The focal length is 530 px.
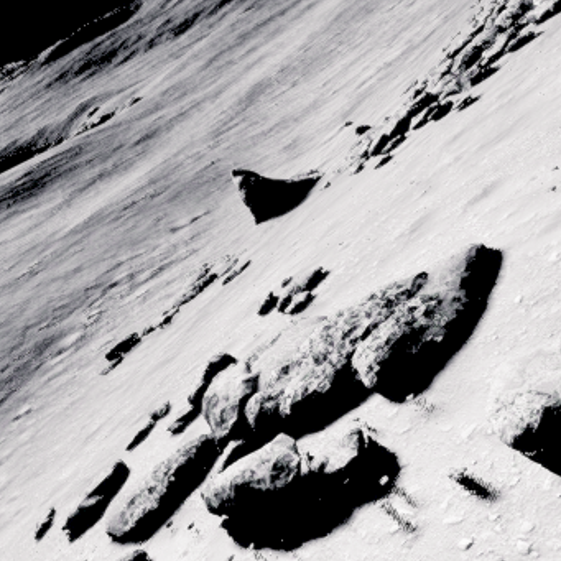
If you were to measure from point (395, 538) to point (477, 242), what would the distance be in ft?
12.9

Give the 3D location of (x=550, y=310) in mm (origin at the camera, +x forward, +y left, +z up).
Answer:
(4362, -2057, -248)

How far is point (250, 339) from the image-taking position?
9.84 metres

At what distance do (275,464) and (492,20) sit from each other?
20.2 m

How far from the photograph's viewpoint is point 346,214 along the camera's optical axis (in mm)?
12749

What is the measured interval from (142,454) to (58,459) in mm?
5095

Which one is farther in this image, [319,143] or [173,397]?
[319,143]

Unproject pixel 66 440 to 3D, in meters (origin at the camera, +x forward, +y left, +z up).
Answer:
(13.30, 5.77, -4.29)

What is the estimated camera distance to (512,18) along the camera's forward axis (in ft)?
60.1

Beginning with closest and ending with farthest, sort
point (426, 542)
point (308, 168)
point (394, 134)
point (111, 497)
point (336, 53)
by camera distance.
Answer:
point (426, 542)
point (111, 497)
point (394, 134)
point (308, 168)
point (336, 53)

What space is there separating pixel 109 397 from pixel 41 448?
100 inches

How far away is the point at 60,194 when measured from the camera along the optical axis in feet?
179

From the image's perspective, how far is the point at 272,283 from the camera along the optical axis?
12356 millimetres

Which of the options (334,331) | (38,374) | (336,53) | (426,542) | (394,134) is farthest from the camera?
(336,53)

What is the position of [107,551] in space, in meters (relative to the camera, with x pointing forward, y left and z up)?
(6.44, 2.27, -3.56)

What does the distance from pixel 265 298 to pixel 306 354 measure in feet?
15.9

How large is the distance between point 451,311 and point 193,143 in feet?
137

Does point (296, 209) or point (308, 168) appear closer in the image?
point (296, 209)

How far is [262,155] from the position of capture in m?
31.3

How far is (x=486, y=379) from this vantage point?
4.17 metres

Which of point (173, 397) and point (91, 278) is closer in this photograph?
point (173, 397)

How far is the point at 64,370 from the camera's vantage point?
62.2 ft

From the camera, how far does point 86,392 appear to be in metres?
15.7
